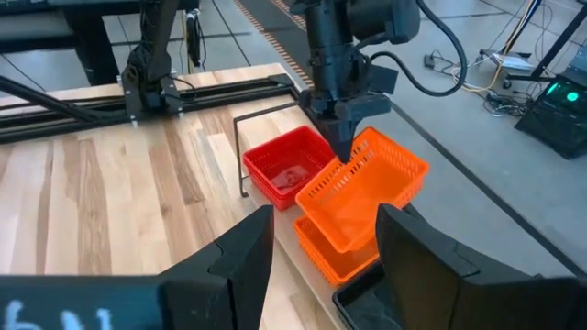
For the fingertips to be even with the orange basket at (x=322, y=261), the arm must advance 27.0 centimetres.
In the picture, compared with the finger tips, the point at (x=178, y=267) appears lower.
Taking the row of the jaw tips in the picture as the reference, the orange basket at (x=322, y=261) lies below it.
